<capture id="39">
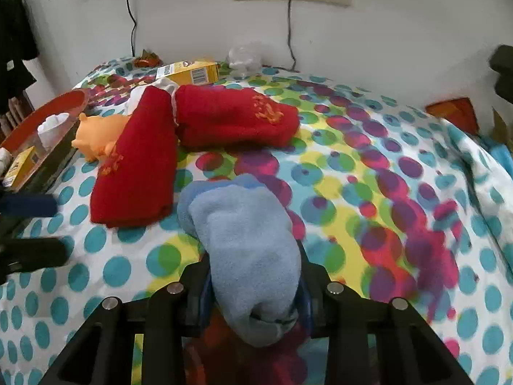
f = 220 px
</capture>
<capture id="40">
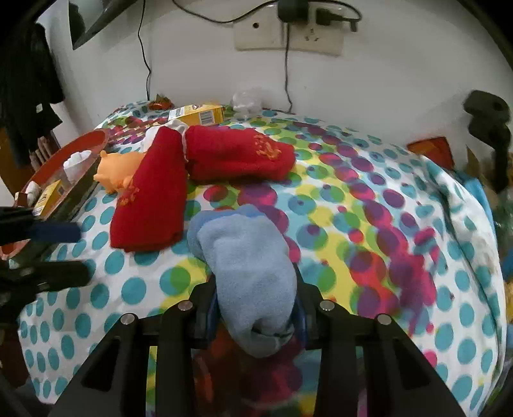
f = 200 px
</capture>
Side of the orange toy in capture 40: left.
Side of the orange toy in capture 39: left.
